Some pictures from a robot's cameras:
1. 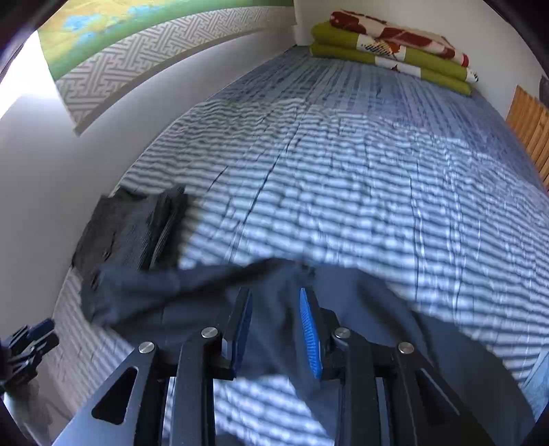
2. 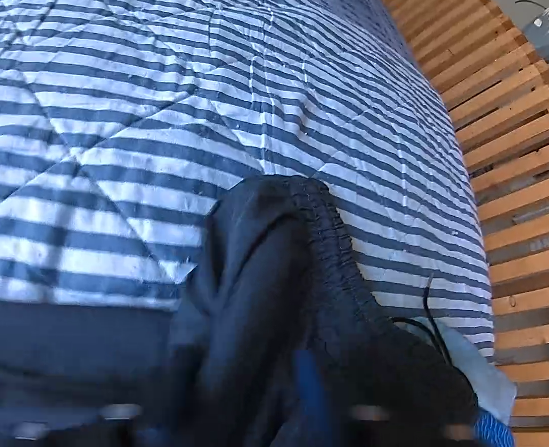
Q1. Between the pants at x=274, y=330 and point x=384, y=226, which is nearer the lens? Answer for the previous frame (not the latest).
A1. The pants at x=274, y=330

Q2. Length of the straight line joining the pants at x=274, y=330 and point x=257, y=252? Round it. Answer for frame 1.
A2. 5 inches

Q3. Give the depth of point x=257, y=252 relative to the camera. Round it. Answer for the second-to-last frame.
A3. 12 inches

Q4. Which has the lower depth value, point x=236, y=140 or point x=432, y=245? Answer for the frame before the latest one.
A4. Point x=432, y=245

